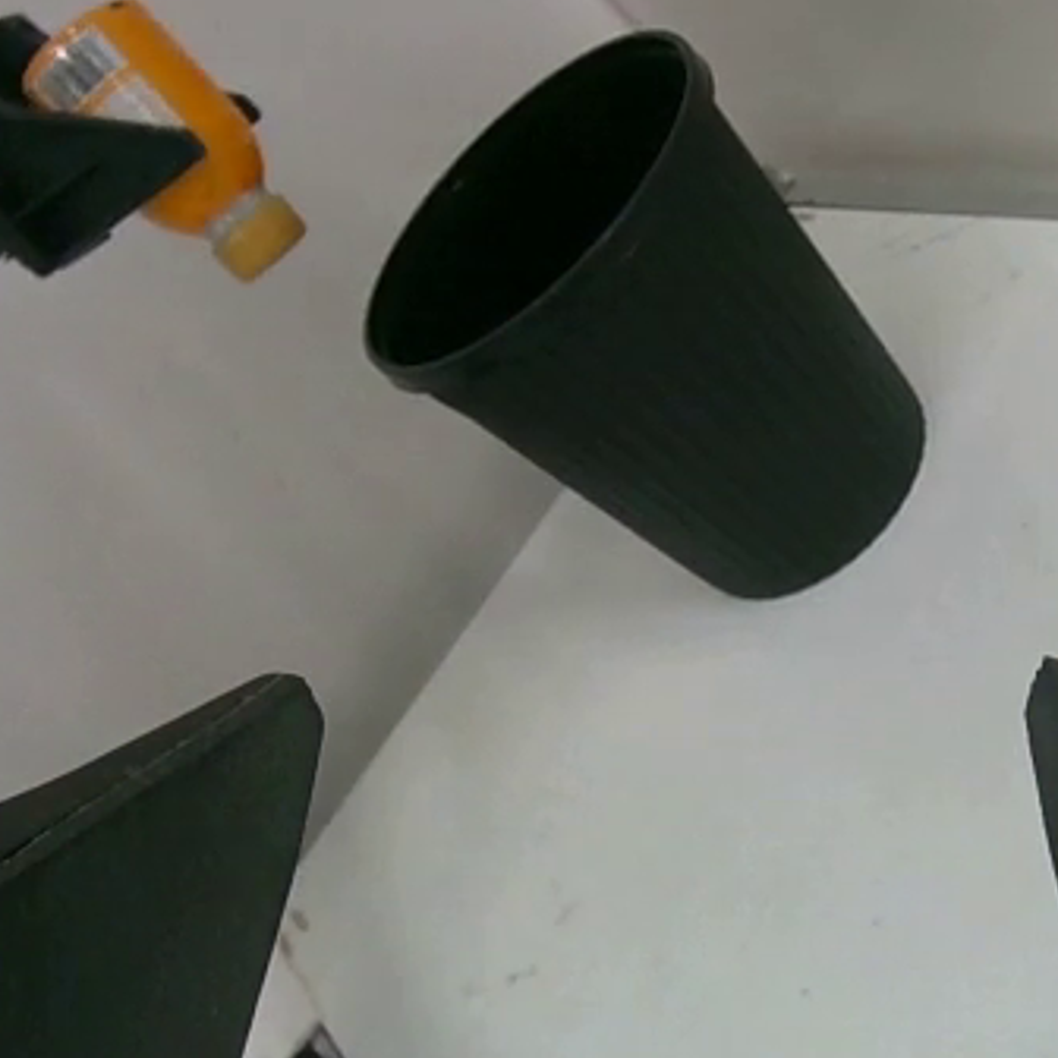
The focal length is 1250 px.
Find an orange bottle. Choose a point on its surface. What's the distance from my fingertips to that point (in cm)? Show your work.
Where the fingertips would meet: at (671, 693), depth ~ 14.9 cm
Orange bottle: at (111, 64), depth ~ 52.3 cm
Ahead = object depth - fingertip depth = 52.3 - 14.9 = 37.4 cm
Right of the fingertips ~ -25.1 cm
Down from the fingertips ~ -21.8 cm
Total distance = sqrt(ahead**2 + right**2 + down**2) = sqrt(37.4**2 + (-25.1)**2 + (-21.8)**2) = 50.0 cm
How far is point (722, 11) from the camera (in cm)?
90.9
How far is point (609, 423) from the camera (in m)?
0.64
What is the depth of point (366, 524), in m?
0.97
